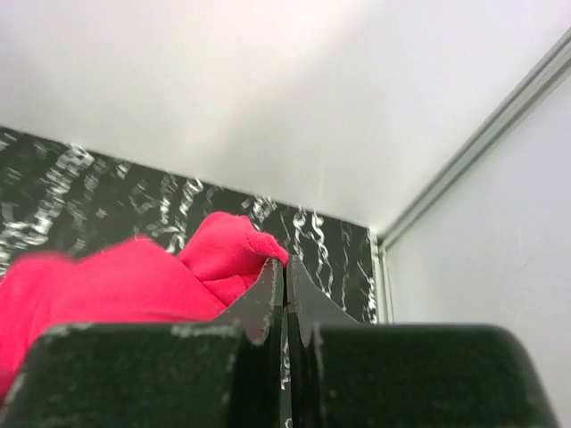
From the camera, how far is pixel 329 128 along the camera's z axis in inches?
22.60

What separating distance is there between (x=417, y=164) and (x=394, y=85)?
0.541ft

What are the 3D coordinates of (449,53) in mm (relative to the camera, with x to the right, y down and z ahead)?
(213, -220, 461)

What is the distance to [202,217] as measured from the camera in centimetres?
64.4

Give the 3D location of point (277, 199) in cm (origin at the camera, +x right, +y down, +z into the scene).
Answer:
(-2.3, -3.8, 72.2)

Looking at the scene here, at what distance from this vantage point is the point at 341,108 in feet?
1.777

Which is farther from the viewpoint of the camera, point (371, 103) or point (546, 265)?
point (371, 103)

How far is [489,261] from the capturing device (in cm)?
48.8

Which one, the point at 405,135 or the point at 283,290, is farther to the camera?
the point at 405,135

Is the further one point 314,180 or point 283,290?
point 314,180

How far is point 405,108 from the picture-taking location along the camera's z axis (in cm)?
53.1

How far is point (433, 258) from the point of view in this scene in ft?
2.008

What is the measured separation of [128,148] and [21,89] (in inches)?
7.05

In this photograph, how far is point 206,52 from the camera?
49.1cm

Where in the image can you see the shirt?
(135,285)

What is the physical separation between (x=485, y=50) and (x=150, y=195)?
0.572 meters

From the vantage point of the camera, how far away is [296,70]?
0.501 m

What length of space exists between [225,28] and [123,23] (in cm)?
14.0
